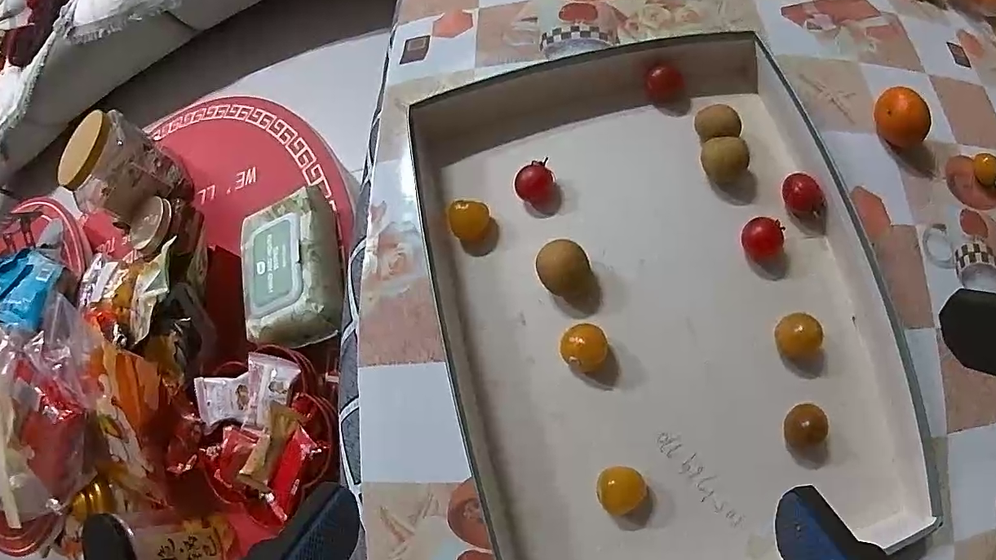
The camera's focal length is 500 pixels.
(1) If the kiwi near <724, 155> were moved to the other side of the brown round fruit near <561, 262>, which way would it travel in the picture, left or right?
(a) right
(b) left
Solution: b
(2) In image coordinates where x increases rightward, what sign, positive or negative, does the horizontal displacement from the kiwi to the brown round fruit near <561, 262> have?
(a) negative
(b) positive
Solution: a
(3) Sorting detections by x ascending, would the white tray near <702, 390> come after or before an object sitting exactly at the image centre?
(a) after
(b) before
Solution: a
